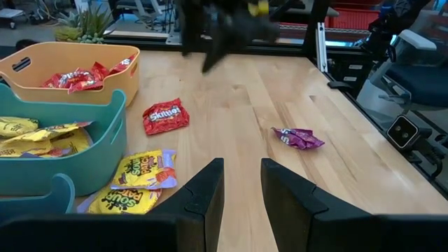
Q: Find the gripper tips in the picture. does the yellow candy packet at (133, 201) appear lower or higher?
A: In the picture, the yellow candy packet at (133, 201) appears lower than the gripper tips.
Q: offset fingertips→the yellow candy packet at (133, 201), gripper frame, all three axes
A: The move that takes the tool tip to the yellow candy packet at (133, 201), in its own frame, is 11.6 cm left, 11.2 cm down and 11.7 cm forward.
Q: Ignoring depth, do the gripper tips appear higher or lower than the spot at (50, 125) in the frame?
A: The gripper tips are lower in the frame.
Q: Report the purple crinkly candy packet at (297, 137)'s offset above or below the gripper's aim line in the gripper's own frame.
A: The TCP, moving up or down in gripper coordinates to center on the purple crinkly candy packet at (297, 137), needs to go 8.6 cm down.
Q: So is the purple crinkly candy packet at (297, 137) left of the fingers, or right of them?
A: The lateral correction needed for the purple crinkly candy packet at (297, 137) is to the right.
